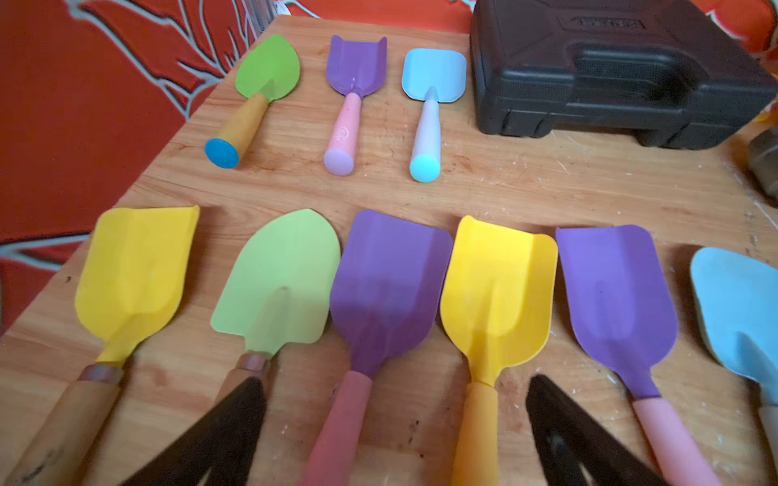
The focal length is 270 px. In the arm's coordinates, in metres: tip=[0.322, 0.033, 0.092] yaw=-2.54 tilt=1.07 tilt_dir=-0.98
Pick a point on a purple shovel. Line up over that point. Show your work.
Purple shovel: at (622, 309)
Going straight down, the gripper lands at: (393, 407)
Error right in the picture ~ 0.149 m
Error up in the picture ~ 0.049 m
Picture right, in the arm's axes = (cos(yaw), sin(yaw)) = (cos(-2.54), sin(-2.54)) = (-0.824, -0.566)
Picture up, in the arm's axes = (-sin(yaw), cos(yaw)) = (0.566, -0.824)
Move = error right * picture right + error up * picture up = 0.149 * (-0.824, -0.566) + 0.049 * (0.566, -0.824) = (-0.095, -0.125) m
New position = tip + move = (0.322, 0.033) + (-0.095, -0.125) = (0.227, -0.092) m
Distance to move = sqrt((-0.095)**2 + (-0.125)**2) = 0.157 m
Lined up before moving (within 0.02 m)? 0.157 >= 0.02, so no
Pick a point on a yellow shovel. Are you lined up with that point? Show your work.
Yellow shovel: at (131, 286)
Going straight down, the gripper lands at: (393, 407)
Error right in the picture ~ -0.181 m
Error up in the picture ~ 0.067 m
Picture right, in the arm's axes = (cos(yaw), sin(yaw)) = (cos(-2.54), sin(-2.54)) = (-0.824, -0.566)
Picture up, in the arm's axes = (-sin(yaw), cos(yaw)) = (0.566, -0.824)
Move = error right * picture right + error up * picture up = -0.181 * (-0.824, -0.566) + 0.067 * (0.566, -0.824) = (0.187, 0.047) m
New position = tip + move = (0.322, 0.033) + (0.187, 0.047) = (0.509, 0.080) m
Distance to move = sqrt(0.187**2 + 0.047**2) = 0.193 m
Lined up (within 0.02 m)? 0.193 >= 0.02, so no
